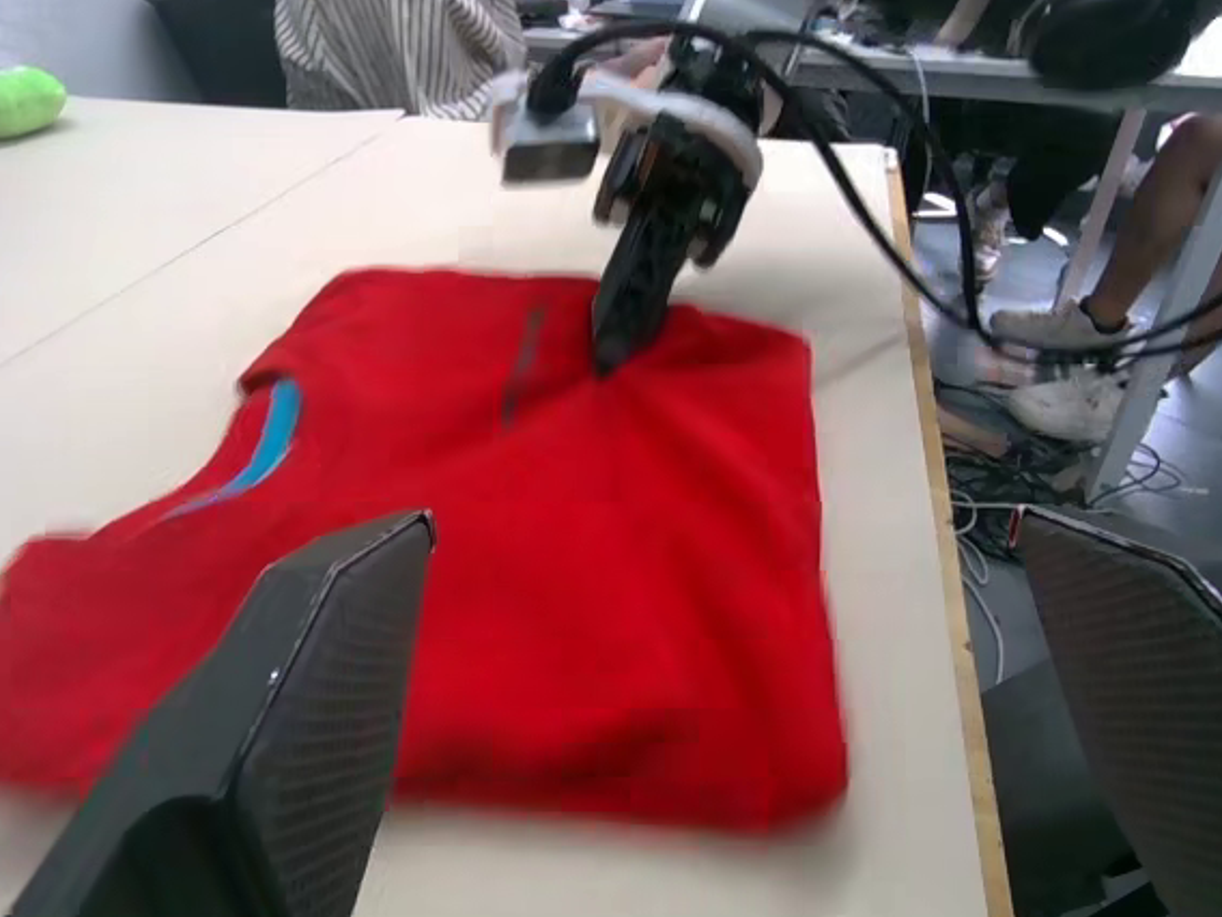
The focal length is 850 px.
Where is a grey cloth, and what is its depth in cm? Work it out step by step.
Pixel: (411, 31)
Edges: (276, 35), (521, 35)
Size in the image = 521 − 276 = 245 px
Physical size ≈ 28.1 cm
Distance from the camera = focal length × physical size / size in the image = 850 × 28.1 / 245 = 97.5 cm
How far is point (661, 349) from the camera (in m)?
0.350
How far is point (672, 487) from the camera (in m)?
0.277
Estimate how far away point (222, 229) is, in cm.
51.3
